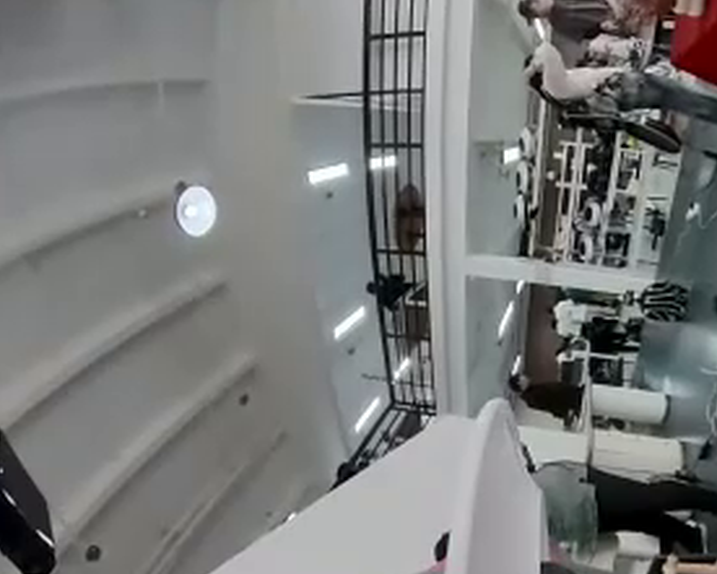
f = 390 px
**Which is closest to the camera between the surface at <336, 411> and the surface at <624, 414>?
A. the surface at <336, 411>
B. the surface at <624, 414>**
B

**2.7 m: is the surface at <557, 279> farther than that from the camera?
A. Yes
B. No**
A

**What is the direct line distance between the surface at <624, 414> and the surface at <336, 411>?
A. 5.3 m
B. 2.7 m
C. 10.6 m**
A

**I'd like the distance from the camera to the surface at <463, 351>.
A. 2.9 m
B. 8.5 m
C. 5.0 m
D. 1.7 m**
C

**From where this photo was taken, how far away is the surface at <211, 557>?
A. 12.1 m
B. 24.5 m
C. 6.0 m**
C

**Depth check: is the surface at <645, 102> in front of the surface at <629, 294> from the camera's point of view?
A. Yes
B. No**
A

